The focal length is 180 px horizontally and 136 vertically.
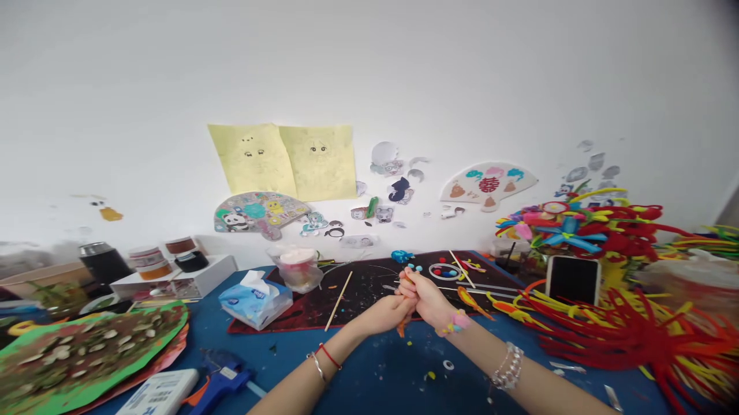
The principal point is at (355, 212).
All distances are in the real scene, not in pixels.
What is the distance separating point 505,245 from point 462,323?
1.615 ft

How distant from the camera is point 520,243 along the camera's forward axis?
62.5 cm

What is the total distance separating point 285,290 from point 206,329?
0.626 ft

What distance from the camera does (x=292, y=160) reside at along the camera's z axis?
0.56 metres

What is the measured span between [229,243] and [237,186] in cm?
28.7

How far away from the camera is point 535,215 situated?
0.44 meters

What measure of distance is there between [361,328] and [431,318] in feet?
0.36

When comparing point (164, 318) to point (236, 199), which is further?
point (236, 199)

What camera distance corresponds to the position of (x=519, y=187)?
2.099ft

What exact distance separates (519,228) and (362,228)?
1.403ft

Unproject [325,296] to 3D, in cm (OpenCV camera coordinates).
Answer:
(-7.9, 29.2, 47.5)

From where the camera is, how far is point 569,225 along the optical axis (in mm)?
404

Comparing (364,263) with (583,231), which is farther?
(364,263)

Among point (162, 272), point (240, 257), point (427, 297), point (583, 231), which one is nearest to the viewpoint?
point (427, 297)

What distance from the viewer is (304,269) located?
1.559 feet

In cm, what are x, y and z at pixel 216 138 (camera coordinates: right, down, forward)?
(-40.8, -28.5, 53.5)

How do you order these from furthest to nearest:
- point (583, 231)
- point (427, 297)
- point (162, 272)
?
point (162, 272), point (583, 231), point (427, 297)

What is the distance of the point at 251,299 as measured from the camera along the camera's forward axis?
15.94 inches

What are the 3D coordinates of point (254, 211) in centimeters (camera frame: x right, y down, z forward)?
(-34.4, 0.0, 61.9)

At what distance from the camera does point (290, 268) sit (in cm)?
45.7

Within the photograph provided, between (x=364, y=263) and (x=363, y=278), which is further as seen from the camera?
(x=364, y=263)

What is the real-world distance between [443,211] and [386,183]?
0.25 meters

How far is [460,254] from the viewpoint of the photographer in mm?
649
